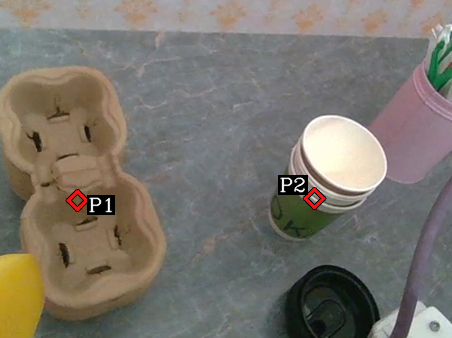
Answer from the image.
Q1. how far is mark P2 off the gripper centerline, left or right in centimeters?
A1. right by 5.6

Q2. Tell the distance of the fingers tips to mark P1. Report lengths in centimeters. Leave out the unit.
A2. 32.5

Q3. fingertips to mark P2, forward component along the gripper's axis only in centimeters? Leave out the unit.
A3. 27.6

